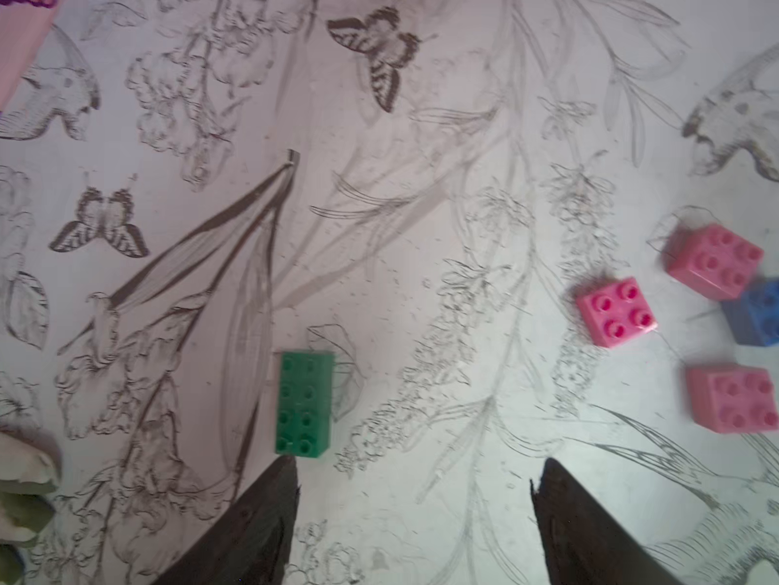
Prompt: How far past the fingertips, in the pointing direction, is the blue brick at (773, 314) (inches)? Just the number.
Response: 4.1

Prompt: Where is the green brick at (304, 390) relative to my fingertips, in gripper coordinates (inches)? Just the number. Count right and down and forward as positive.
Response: [-3.0, +2.7, +4.2]

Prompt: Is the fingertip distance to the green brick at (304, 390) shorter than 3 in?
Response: nope

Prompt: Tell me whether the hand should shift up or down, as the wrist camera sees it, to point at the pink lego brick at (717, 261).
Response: up

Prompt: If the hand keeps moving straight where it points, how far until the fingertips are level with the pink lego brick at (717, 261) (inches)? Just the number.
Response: 4.8

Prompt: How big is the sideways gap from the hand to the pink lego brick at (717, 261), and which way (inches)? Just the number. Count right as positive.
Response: +7.1

